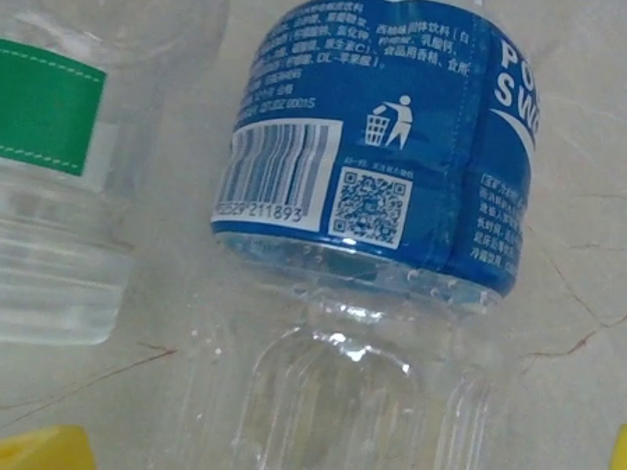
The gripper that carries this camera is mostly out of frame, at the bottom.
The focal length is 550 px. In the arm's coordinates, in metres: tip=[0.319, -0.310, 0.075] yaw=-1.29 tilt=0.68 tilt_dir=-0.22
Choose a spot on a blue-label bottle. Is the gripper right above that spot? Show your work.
Blue-label bottle: pixel (369, 162)
Where the gripper would land: (275, 408)
Offset right in the image ≈ 0.001 m
Offset up in the image ≈ 0.049 m
Image right, in the arm's axes = (cos(yaw), sin(yaw)) = (cos(-1.29), sin(-1.29)) = (0.277, -0.961)
Image up, in the arm's axes = (-sin(yaw), cos(yaw)) = (0.961, 0.277)
Move = offset right × image right + offset up × image up = 0.001 × (0.277, -0.961) + 0.049 × (0.961, 0.277) = (0.047, 0.013) m
New position = tip + move = (0.319, -0.310) + (0.047, 0.013) = (0.366, -0.297) m
Distance to move = √(0.047² + 0.013²) = 0.049 m
Lined up (within 0.02 m)? 0.049 ≥ 0.02, so no
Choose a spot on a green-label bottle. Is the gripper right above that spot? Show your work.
Green-label bottle: pixel (6, 106)
Where the gripper would land: (275, 408)
Offset right in the image ≈ -0.055 m
Offset up in the image ≈ 0.057 m
Image right, in the arm's axes = (cos(yaw), sin(yaw)) = (cos(-1.29), sin(-1.29)) = (0.277, -0.961)
Image up, in the arm's axes = (-sin(yaw), cos(yaw)) = (0.961, 0.277)
Move = offset right × image right + offset up × image up = -0.055 × (0.277, -0.961) + 0.057 × (0.961, 0.277) = (0.040, 0.069) m
New position = tip + move = (0.319, -0.310) + (0.040, 0.069) = (0.359, -0.241) m
Distance to move = √(0.040² + 0.069²) = 0.080 m
Lined up (within 0.02 m)? 0.080 ≥ 0.02, so no
